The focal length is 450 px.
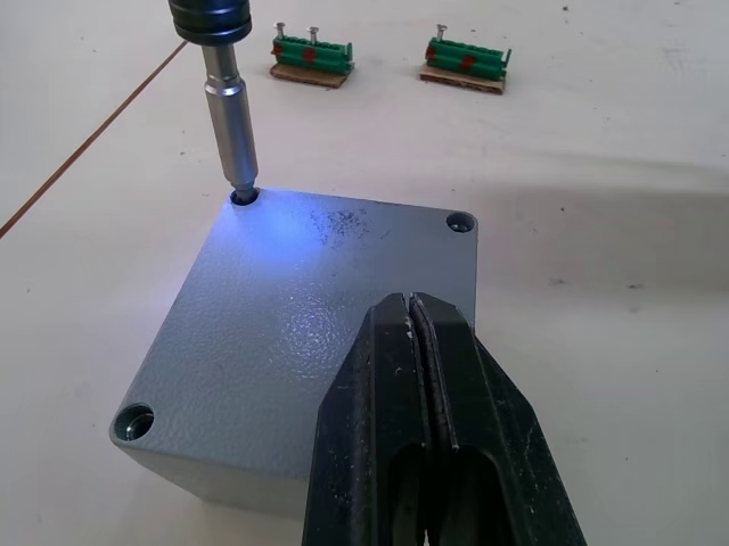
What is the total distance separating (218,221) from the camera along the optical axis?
0.412ft

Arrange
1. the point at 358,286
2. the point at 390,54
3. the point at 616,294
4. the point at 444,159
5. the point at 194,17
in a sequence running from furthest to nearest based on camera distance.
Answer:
the point at 390,54
the point at 444,159
the point at 616,294
the point at 358,286
the point at 194,17

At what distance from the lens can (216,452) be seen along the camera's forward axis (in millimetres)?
88

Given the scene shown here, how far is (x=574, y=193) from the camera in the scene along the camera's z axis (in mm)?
211

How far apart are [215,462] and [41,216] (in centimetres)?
17.4

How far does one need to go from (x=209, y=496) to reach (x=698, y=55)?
1.223ft

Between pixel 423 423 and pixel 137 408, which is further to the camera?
pixel 137 408

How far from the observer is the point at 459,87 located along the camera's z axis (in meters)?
0.264

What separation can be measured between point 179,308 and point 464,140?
17.6cm

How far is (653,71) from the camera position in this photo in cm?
27.9

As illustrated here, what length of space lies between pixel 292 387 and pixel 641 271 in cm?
16.0

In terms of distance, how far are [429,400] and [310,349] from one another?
0.040 meters

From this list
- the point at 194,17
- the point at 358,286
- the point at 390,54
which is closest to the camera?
the point at 194,17

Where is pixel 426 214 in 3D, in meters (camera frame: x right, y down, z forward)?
(0.018, -0.016, 0.130)

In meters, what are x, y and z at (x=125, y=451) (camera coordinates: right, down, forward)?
(-0.049, 0.037, 0.090)

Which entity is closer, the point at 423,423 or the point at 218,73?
the point at 423,423

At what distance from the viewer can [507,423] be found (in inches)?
2.48

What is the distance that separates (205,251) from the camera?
0.119 meters

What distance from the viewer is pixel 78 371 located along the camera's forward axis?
0.157 metres

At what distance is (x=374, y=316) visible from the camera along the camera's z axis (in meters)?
0.088

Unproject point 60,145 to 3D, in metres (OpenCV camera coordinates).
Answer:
(-0.157, -0.065, 0.230)

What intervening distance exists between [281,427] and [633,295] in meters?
0.153

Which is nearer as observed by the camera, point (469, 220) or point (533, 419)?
point (533, 419)
